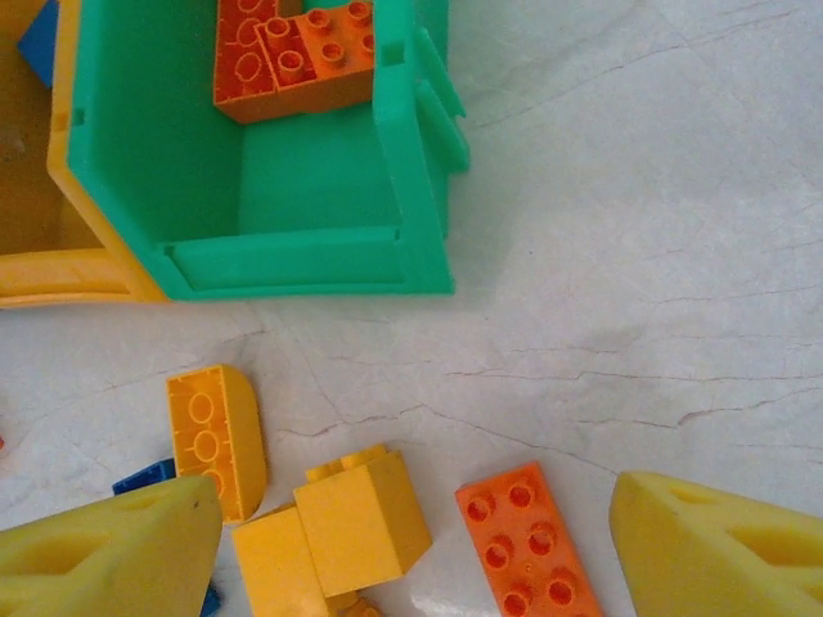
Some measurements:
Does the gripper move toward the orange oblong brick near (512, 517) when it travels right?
yes

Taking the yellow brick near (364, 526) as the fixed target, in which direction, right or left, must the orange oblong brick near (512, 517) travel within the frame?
left

